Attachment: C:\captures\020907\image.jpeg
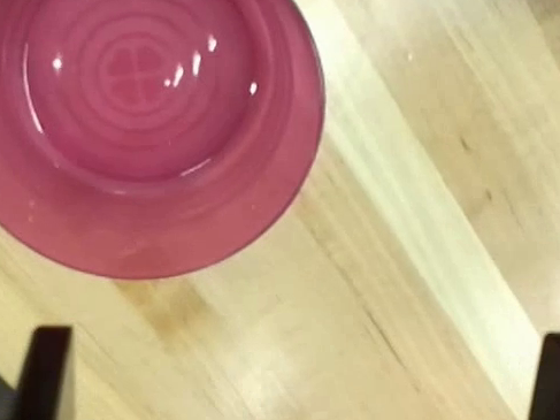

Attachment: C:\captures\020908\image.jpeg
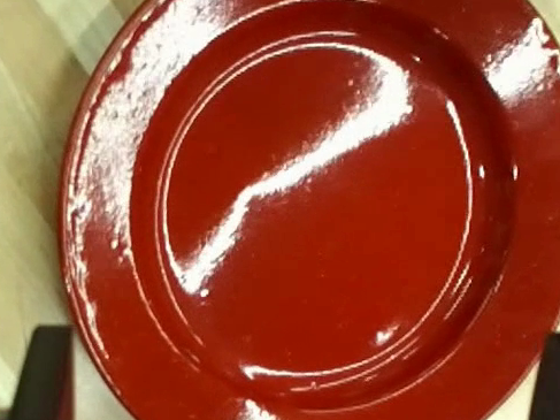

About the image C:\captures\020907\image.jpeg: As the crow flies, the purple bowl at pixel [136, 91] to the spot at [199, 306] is 98mm.
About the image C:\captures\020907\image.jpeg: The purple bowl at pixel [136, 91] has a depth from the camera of 295mm.
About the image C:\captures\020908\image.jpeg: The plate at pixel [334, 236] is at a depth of 406mm.
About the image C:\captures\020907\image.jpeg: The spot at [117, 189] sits 311mm from the camera.
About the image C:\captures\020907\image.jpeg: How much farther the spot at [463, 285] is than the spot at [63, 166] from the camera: 52mm.
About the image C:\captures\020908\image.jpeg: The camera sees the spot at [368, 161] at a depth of 407mm.
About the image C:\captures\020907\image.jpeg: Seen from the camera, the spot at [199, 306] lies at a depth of 347mm.
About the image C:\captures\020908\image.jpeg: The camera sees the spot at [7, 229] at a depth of 351mm.
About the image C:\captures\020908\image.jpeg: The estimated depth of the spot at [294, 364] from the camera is 405mm.
